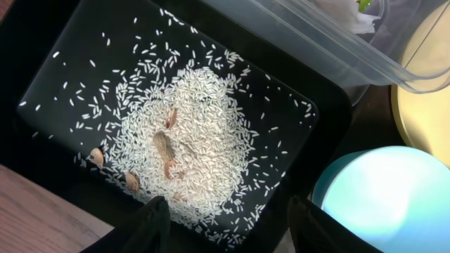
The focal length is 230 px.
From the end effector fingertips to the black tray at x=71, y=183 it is 163 mm.
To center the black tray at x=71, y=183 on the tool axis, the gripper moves 131 mm to the left and 55 mm down.
